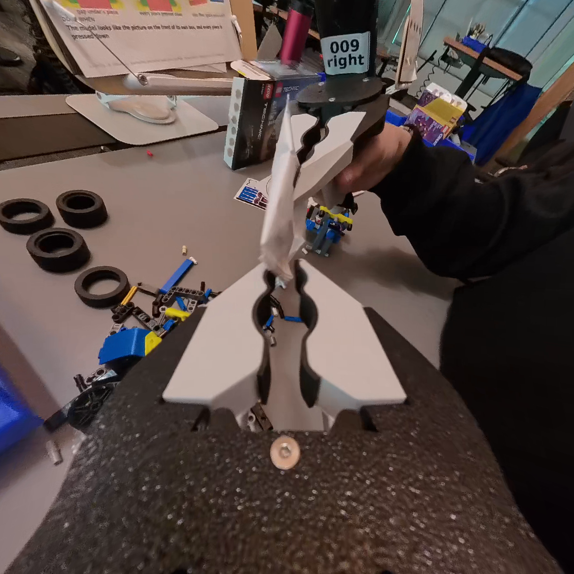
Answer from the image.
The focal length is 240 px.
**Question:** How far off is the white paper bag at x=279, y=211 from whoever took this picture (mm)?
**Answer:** 108 millimetres.

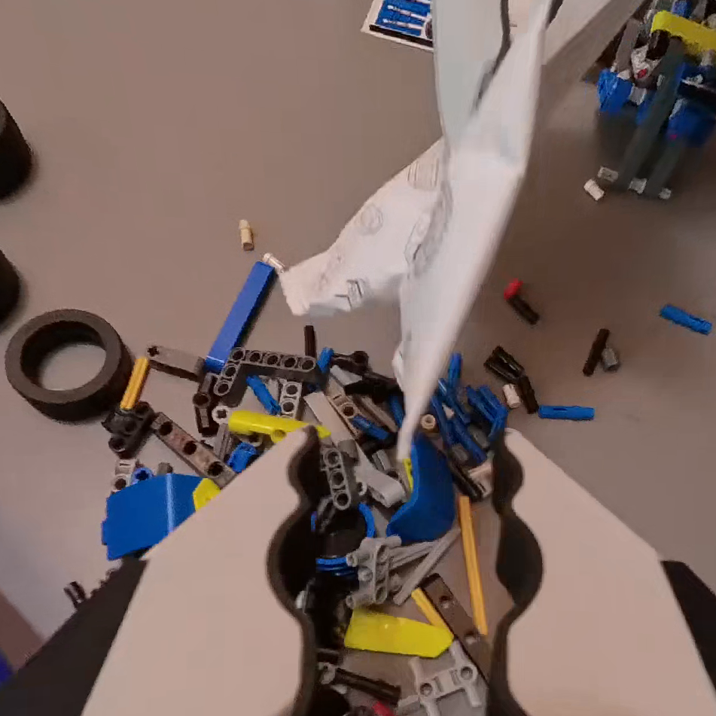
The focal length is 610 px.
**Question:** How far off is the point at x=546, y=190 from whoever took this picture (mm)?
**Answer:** 327 millimetres.

